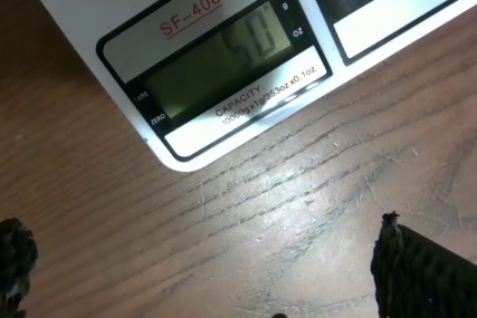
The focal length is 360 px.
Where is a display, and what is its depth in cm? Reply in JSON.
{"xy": [240, 50], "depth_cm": 13.0}
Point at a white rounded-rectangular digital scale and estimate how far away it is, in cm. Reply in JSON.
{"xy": [225, 12], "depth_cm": 12.4}
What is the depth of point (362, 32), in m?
0.13
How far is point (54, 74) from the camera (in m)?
0.15
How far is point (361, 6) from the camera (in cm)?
12.9
